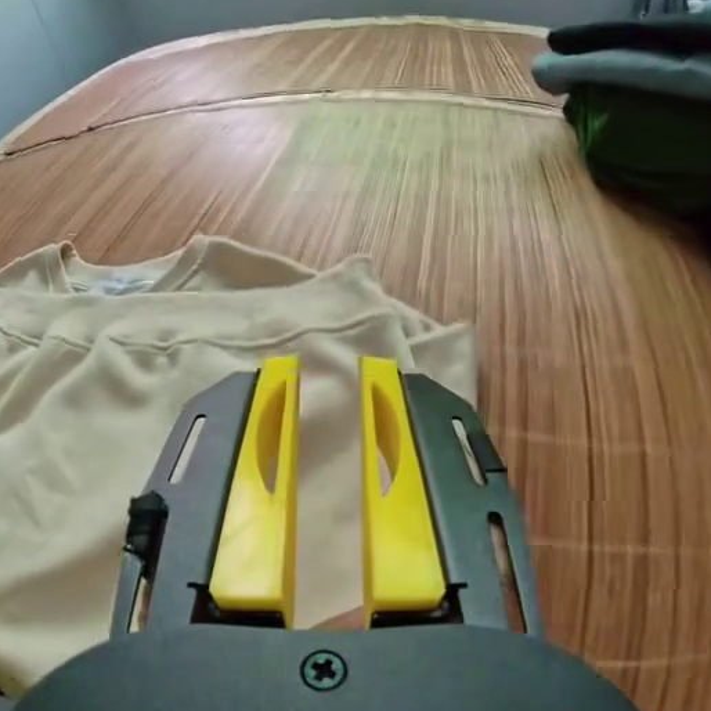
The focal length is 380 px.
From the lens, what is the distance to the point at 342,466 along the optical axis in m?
0.23

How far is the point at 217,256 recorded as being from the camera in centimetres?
34.4

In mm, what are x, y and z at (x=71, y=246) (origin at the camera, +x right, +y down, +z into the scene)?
(-359, -144, 395)

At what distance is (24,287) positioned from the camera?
1.208 ft

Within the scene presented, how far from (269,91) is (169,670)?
0.83 metres

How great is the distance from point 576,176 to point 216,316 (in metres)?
0.46

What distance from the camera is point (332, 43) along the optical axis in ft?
2.73

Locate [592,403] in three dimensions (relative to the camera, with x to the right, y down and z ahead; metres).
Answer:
(0.181, 0.034, 0.260)

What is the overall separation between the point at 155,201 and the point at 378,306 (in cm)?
37.6

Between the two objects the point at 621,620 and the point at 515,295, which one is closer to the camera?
the point at 621,620

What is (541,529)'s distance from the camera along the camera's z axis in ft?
0.71

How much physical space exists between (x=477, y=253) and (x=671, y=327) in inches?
7.94

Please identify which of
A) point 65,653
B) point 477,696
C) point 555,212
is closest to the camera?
point 477,696

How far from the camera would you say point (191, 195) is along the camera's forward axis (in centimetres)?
45.1

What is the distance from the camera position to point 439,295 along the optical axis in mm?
333

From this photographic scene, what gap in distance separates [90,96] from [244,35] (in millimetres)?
560

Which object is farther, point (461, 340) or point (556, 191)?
point (556, 191)

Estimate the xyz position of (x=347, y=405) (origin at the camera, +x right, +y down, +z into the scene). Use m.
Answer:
(-0.005, 0.032, 0.240)

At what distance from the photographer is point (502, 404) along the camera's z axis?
0.882 ft

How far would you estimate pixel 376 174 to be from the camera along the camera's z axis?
44.1 centimetres

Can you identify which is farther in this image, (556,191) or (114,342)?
(556,191)

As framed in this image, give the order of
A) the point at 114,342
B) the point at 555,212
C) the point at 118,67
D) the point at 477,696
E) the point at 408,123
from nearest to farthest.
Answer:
the point at 477,696, the point at 114,342, the point at 555,212, the point at 408,123, the point at 118,67

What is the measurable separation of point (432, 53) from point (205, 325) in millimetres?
867
